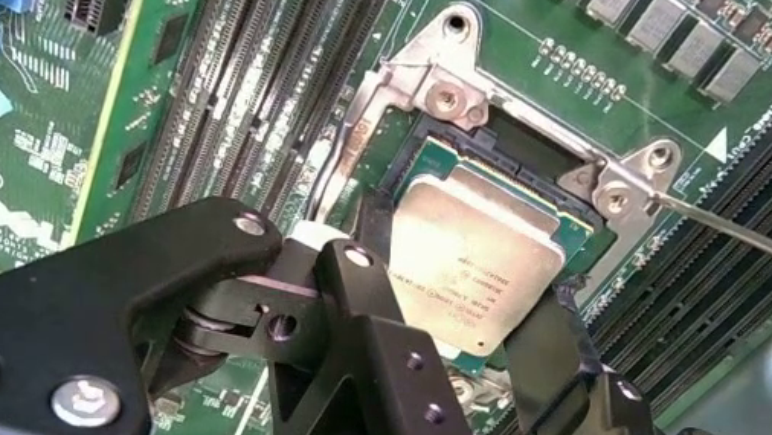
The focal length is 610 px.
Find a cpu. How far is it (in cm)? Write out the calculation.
Pixel: (469, 269)
Edges: (395, 214), (536, 303)
Span in pixels = √((536 - 395)² + (303 - 214)²) = 167 px
Actual span ≈ 4.1 cm
Depth = focal length · actual span / span in pixels = 610 · 4.1 / 167 = 15.0 cm
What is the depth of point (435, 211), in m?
0.14
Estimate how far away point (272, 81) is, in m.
0.13
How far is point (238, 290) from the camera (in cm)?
9.7
